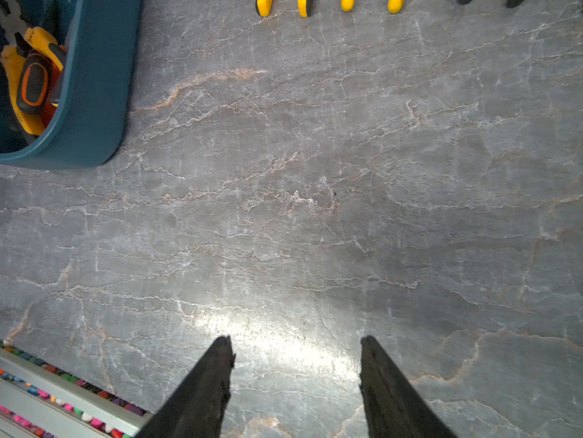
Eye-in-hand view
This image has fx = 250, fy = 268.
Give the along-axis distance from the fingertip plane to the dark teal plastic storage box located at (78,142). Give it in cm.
Looking down the gripper's axis, the fingertips are behind the dark teal plastic storage box located at (78,142) by 15.2 cm.
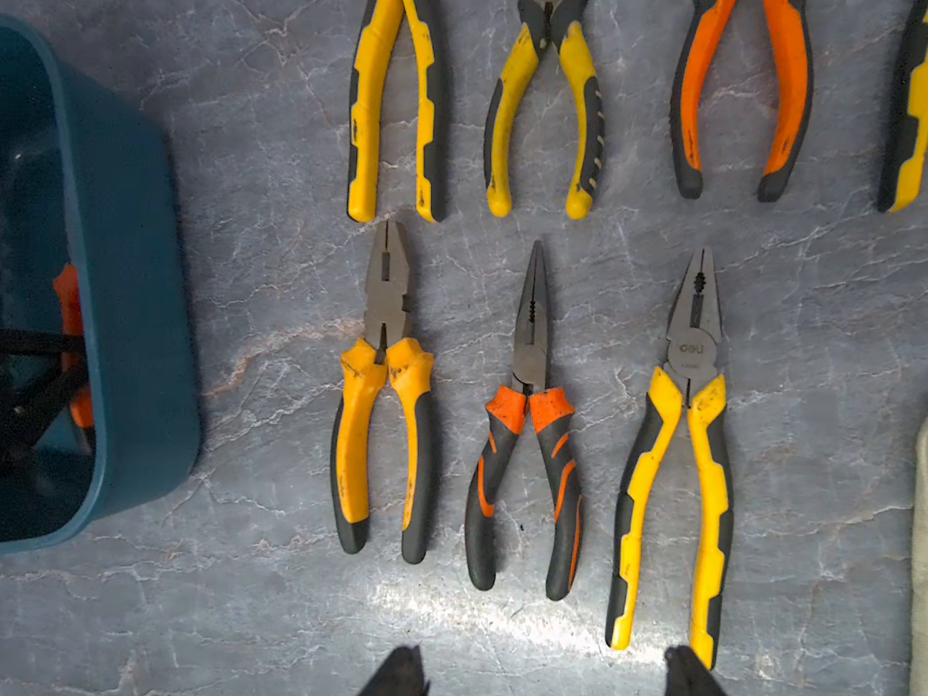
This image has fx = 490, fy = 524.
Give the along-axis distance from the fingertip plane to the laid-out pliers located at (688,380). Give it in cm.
Looking down the gripper's axis, the fingertips are behind the laid-out pliers located at (688,380) by 13.7 cm.
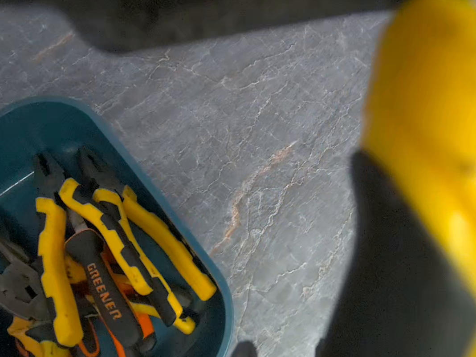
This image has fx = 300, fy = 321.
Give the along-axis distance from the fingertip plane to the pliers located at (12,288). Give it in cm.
Looking down the gripper's axis, the fingertips are behind the pliers located at (12,288) by 10.2 cm.
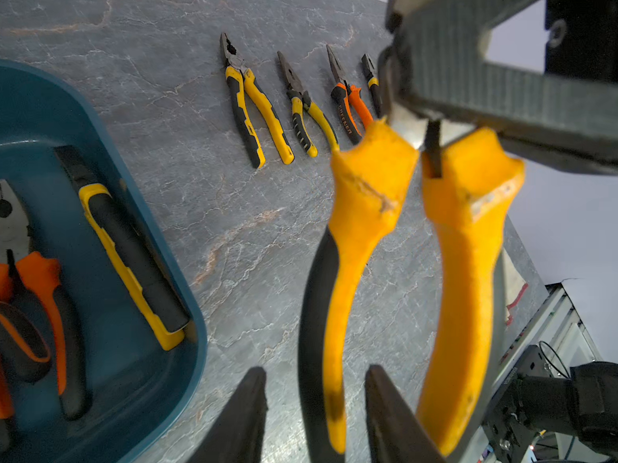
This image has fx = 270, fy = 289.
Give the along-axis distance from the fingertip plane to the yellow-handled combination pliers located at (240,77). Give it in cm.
Looking down the gripper's axis, the fingertips are behind the yellow-handled combination pliers located at (240,77) by 30.3 cm.
